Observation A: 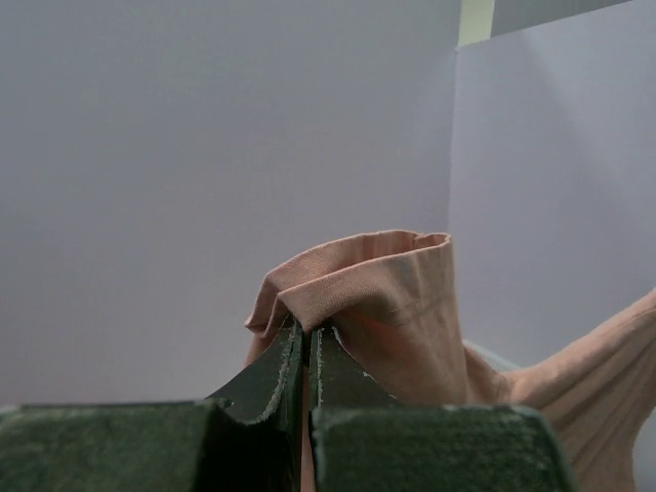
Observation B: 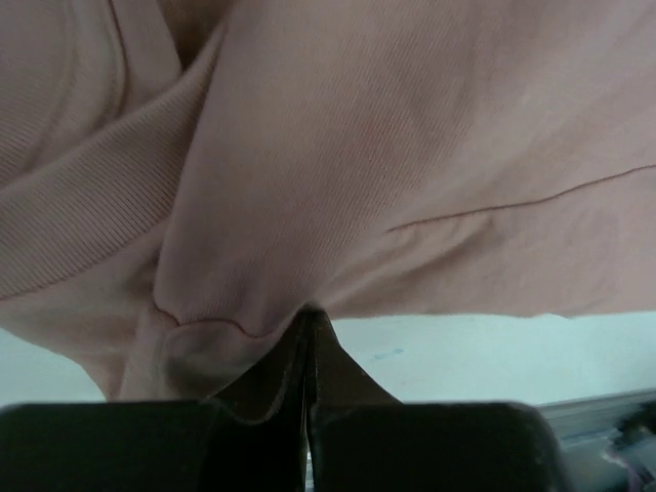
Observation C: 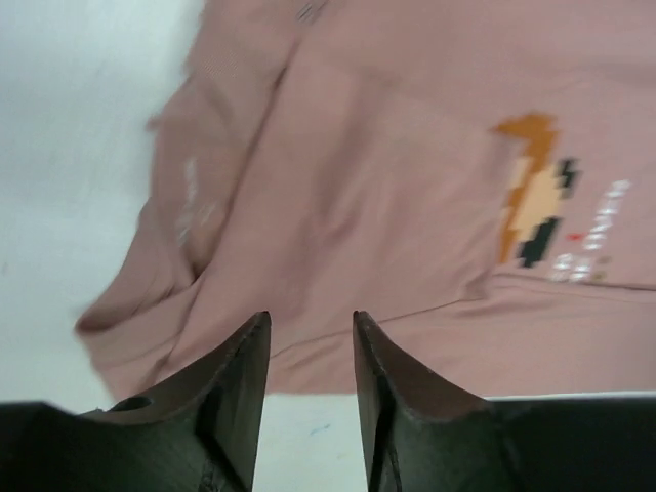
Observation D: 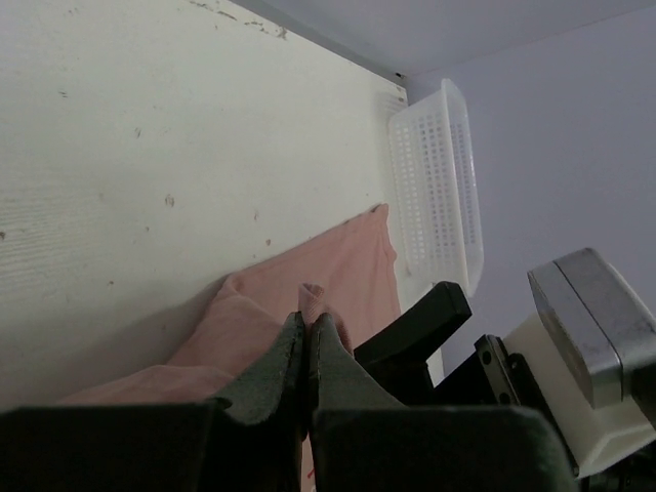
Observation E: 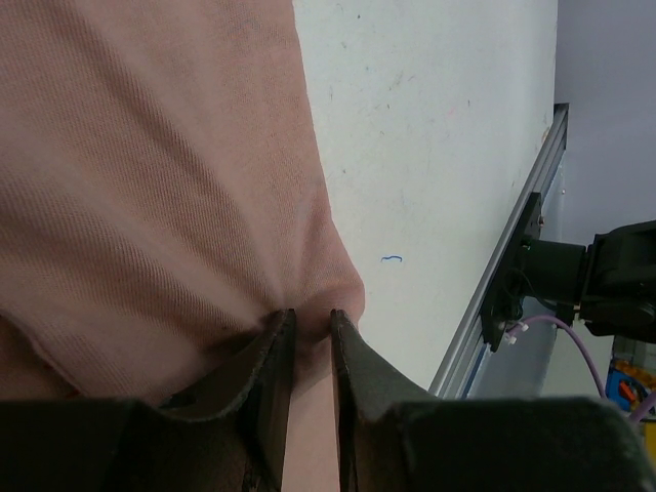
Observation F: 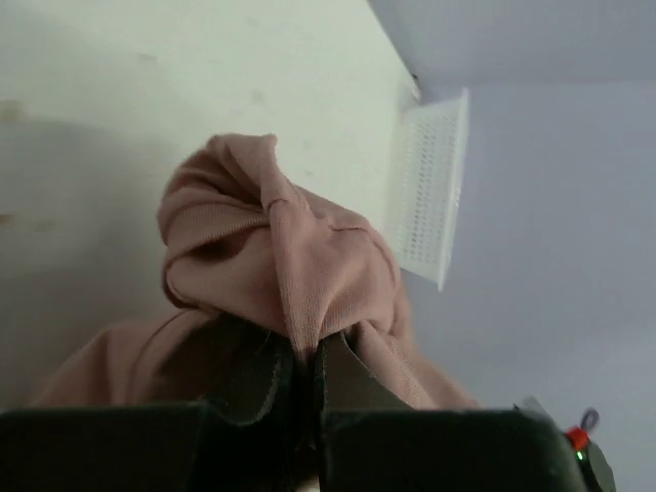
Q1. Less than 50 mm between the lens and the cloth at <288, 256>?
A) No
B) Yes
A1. A

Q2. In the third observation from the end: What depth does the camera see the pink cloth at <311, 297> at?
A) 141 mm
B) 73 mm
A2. A

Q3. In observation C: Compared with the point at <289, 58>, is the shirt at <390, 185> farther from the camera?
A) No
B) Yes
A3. B

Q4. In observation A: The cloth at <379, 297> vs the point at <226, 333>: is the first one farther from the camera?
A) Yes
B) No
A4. B

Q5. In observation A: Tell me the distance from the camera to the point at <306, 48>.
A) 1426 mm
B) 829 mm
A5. B

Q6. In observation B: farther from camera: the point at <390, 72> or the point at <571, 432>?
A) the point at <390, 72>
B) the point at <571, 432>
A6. B

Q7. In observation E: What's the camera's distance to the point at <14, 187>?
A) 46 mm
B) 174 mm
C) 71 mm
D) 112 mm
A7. C

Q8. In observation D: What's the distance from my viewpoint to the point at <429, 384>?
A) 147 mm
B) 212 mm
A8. B

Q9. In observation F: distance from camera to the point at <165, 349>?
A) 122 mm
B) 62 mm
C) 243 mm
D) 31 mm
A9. A

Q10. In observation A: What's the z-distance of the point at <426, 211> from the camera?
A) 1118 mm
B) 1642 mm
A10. A

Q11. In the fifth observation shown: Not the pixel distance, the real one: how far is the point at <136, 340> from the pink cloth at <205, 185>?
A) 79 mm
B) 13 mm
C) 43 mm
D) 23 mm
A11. C

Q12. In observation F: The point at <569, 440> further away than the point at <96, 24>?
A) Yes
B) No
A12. A

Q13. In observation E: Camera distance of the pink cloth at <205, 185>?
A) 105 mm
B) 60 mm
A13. A

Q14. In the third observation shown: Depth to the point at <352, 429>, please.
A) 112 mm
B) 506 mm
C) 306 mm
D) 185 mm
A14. C

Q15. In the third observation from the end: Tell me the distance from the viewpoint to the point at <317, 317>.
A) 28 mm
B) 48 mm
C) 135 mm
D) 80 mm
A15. C

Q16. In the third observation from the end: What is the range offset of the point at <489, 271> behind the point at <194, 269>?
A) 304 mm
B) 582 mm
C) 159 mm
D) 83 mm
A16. B

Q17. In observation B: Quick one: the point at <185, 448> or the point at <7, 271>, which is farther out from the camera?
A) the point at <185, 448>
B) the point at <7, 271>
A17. B

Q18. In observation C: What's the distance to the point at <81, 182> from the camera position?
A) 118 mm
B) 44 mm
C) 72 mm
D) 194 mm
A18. D

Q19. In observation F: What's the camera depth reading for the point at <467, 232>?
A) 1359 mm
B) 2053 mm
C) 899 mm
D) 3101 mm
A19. C

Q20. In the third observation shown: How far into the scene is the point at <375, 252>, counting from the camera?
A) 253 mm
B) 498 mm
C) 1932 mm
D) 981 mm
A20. A

